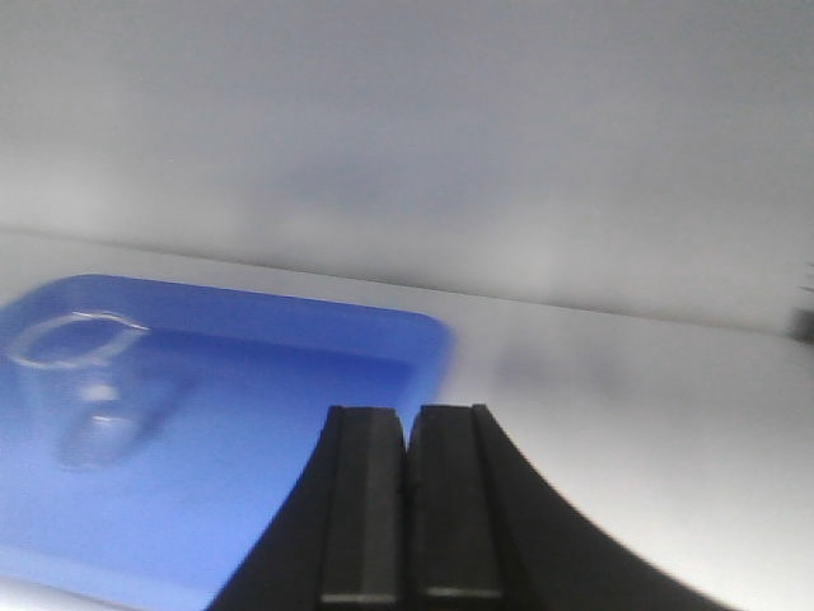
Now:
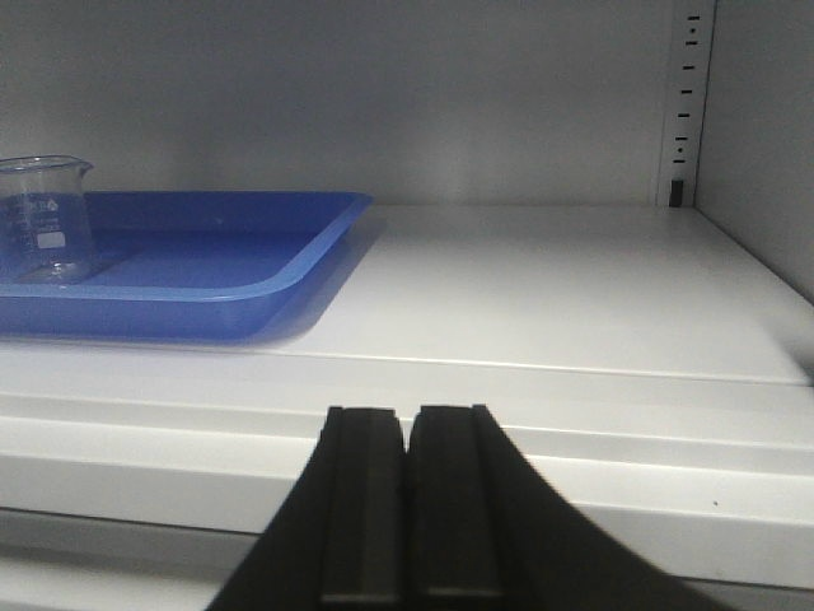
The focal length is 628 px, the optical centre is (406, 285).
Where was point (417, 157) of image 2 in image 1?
[504, 246]
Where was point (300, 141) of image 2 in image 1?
[376, 216]
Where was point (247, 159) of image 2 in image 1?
[317, 228]
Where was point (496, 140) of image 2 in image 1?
[597, 238]
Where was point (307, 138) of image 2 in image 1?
[383, 213]
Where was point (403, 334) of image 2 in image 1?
out of view
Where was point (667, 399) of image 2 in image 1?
out of view
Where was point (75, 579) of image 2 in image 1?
out of view
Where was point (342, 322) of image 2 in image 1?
hidden
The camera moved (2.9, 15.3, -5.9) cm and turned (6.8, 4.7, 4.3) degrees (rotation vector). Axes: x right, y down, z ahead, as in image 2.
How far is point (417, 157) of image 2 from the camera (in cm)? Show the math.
Same point in image 1: (504, 246)
Lens distortion: small
Without the rotation = (504, 246) rotated by (-6.8, -4.7, -4.3) degrees = (451, 315)
Shift in y = 315 - 157 = 158 px
Pixels from centre = 315 - 285 = 30 px
Depth = (focal length × move down - pixels from centre × move ahead) / shift = (628 × 15.3 - 30 × (-5.9)) / 158 = (9608.4 - (-177)) / 158 = 9785.4 / 158 = 61.9 cm
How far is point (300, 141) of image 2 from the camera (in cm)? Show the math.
Same point in image 1: (376, 216)
Lens distortion: small
Without the rotation = (376, 216) rotated by (-6.8, -4.7, -4.3) degrees = (322, 295)
Shift in y = 295 - 141 = 154 px
Pixels from centre = 295 - 285 = 10 px
Depth = (focal length × move down - pixels from centre × move ahead) / shift = (628 × 15.3 - 10 × (-5.9)) / 154 = (9608.4 - (-59)) / 154 = 9667.4 / 154 = 62.8 cm
